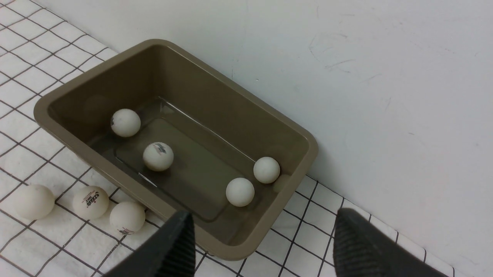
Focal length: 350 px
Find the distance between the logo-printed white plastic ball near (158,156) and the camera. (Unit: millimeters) Approximately 481 mm.
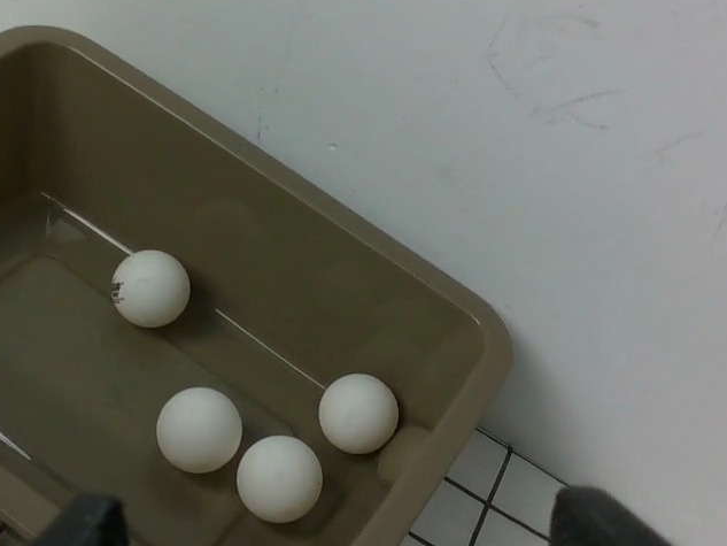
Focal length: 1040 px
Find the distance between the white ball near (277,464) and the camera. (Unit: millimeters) Approximately 479 mm.
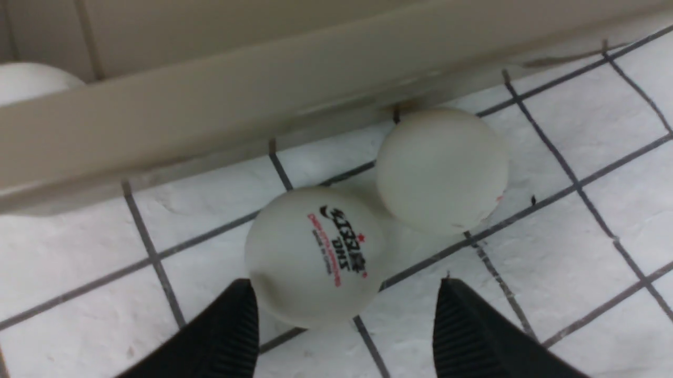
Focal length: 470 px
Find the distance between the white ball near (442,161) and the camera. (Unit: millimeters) Approximately 136 mm.
